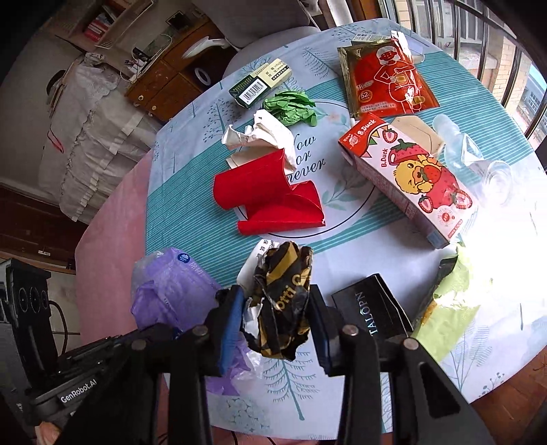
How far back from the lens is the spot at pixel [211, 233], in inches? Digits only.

10.8

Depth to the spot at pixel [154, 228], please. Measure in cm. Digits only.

34.9

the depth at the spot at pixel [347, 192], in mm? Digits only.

203

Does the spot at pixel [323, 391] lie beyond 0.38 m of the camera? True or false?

false

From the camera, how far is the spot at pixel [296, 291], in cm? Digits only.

10.6

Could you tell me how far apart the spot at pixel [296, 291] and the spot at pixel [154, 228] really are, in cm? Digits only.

34.3

